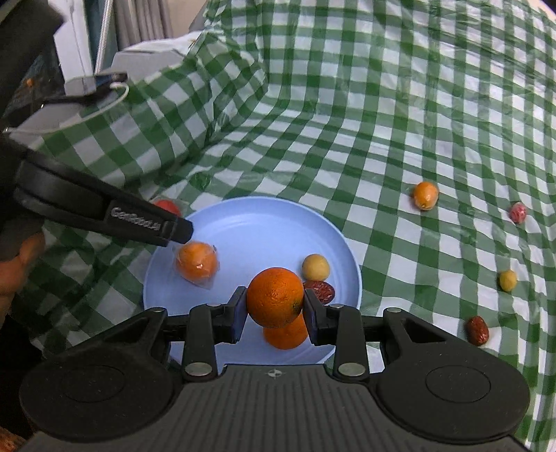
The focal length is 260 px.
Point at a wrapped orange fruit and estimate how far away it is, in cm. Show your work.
Pixel: (195, 261)
Edges: (197, 241), (197, 284)
Size in pixels = 284 - 241 = 43 px
Actual size ≈ 4.0 cm
Distance from the camera = focal length * actual size / size in pixels = 260 * 4.0 / 43 = 24.2 cm
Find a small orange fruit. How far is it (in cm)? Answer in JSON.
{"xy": [426, 194], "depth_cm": 30.3}
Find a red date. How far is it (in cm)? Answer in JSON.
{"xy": [478, 331], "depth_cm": 18.1}
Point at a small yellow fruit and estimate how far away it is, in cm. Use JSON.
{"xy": [315, 266], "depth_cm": 23.5}
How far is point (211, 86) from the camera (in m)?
0.383
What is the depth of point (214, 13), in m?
0.453
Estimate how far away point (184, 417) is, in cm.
3.9
